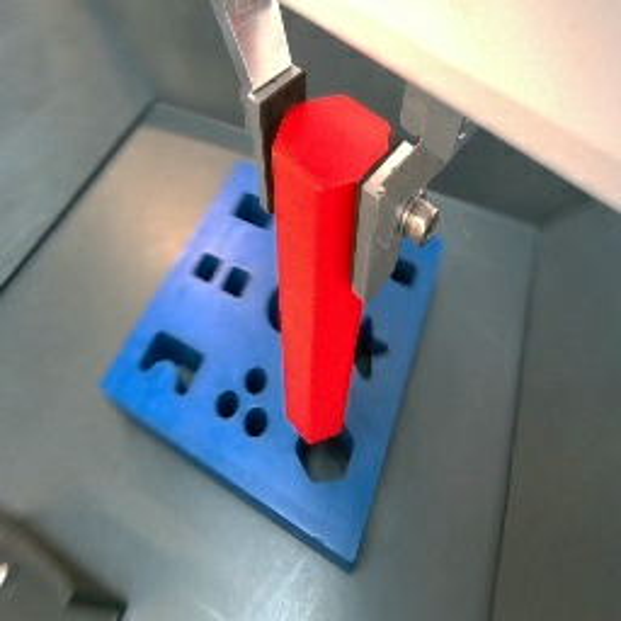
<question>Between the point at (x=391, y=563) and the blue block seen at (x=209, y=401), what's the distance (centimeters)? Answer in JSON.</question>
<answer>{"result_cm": 17.1}</answer>
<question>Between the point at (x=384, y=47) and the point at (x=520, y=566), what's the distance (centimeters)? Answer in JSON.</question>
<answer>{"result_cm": 29.2}</answer>
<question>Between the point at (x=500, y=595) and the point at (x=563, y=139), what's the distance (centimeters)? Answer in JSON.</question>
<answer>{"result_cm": 28.5}</answer>
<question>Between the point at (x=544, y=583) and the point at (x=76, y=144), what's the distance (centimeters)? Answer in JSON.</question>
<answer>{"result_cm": 60.3}</answer>
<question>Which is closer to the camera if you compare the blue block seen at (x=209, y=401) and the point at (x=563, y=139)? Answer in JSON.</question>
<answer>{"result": "point at (x=563, y=139)"}</answer>
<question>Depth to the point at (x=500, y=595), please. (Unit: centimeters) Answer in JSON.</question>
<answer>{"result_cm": 26.9}</answer>
